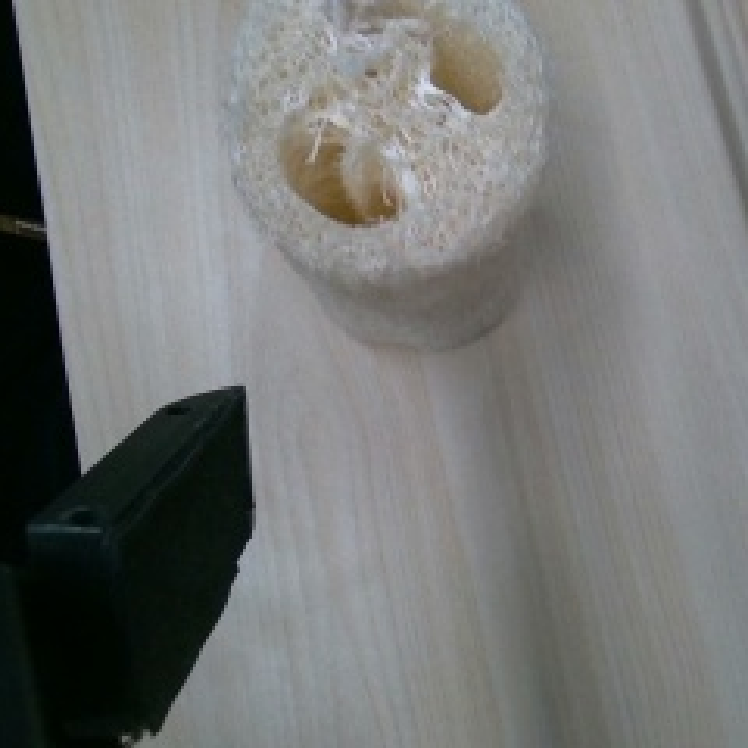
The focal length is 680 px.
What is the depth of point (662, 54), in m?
0.201
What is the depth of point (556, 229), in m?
0.198
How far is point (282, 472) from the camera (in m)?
0.196
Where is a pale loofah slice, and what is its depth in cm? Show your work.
Position in the image: (391, 101)
Endpoints: (235, 174), (537, 174)
Size in pixels = 537 - 235 = 302 px
Physical size: about 5.5 cm
Distance from the camera = focal length * physical size / size in pixels = 680 * 5.5 / 302 = 12.4 cm
